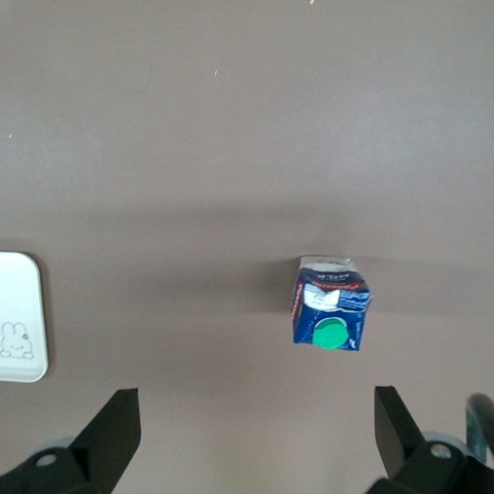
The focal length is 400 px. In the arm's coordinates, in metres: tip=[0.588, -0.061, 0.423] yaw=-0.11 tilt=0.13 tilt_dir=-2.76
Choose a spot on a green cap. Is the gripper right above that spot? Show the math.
Green cap: pixel (329, 333)
Going straight down, the gripper lands at: (307, 238)
Error right in the picture: about 0.032 m
Error up in the picture: about -0.064 m
Picture right, in the arm's axes = (cos(yaw), sin(yaw)) = (cos(-0.11), sin(-0.11)) = (0.994, -0.110)
Picture up, in the arm's axes = (-sin(yaw), cos(yaw)) = (0.110, 0.994)
Move = error right * picture right + error up * picture up = 0.032 * (0.994, -0.110) + (-0.064) * (0.110, 0.994) = (0.025, -0.067) m
New position = tip + move = (0.588, -0.061) + (0.025, -0.067) = (0.613, -0.128) m
Length of the move = sqrt(0.025^2 + (-0.067)^2) = 0.072 m
Lined up (within 0.02 m)? 0.072 >= 0.02, so no
